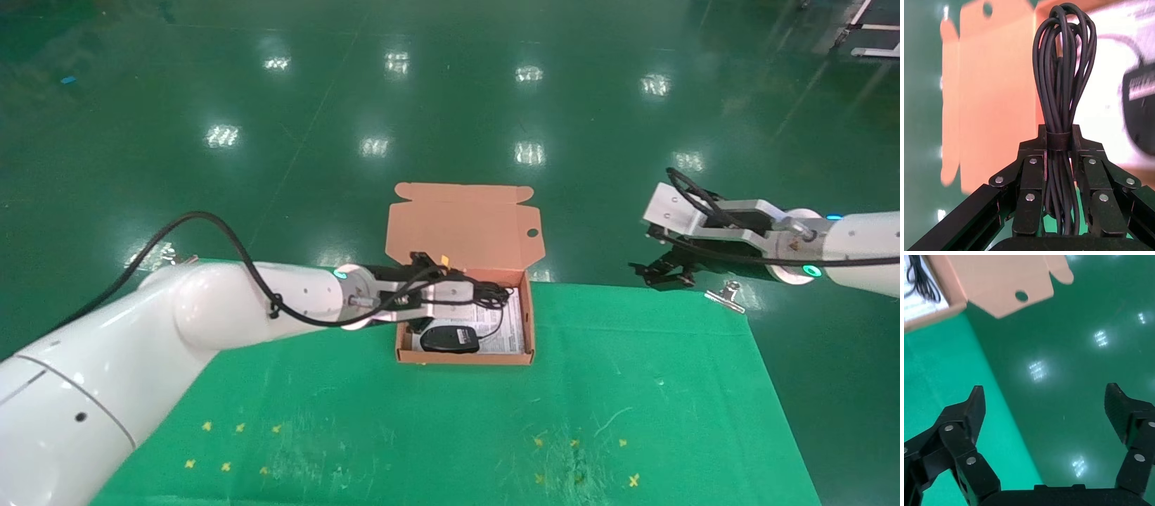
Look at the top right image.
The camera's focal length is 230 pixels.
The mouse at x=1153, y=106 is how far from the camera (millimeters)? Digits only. 233
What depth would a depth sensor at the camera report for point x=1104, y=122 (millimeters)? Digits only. 277
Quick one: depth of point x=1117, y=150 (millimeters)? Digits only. 267
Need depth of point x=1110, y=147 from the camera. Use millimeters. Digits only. 272
